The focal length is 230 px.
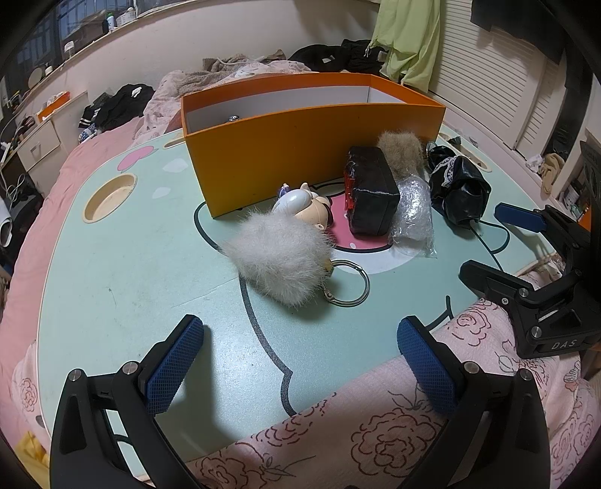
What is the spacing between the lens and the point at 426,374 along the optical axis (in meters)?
0.072

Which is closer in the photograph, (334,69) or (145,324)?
(145,324)

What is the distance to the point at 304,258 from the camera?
0.089 m

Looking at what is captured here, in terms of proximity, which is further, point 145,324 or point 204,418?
point 145,324

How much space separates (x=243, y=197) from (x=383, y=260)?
0.103m

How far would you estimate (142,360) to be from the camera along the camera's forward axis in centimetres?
6.5

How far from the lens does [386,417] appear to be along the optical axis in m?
0.073

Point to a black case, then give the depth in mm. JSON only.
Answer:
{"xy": [371, 195], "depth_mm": 117}

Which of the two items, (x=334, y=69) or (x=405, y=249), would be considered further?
(x=334, y=69)

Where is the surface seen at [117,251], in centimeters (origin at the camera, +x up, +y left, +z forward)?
(0.0, 14.6, 14.5)

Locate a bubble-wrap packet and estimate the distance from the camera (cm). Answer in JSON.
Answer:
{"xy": [413, 218], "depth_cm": 12.6}

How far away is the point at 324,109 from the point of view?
123 millimetres

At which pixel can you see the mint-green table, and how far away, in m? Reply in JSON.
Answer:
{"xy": [112, 270], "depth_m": 0.134}

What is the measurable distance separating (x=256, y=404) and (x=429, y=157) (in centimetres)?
23.3

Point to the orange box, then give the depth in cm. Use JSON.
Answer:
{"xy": [300, 150], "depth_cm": 14.3}

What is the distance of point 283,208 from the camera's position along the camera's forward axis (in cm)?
12.2

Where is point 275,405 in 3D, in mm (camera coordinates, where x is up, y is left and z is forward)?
(-73, 10, 92)

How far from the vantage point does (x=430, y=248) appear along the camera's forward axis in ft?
0.469

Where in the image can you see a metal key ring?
(348,283)

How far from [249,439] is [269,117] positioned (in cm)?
16.3

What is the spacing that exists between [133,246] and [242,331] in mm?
115

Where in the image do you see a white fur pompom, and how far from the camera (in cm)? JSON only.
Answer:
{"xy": [280, 260], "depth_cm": 9.0}

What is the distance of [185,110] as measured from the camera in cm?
17.3
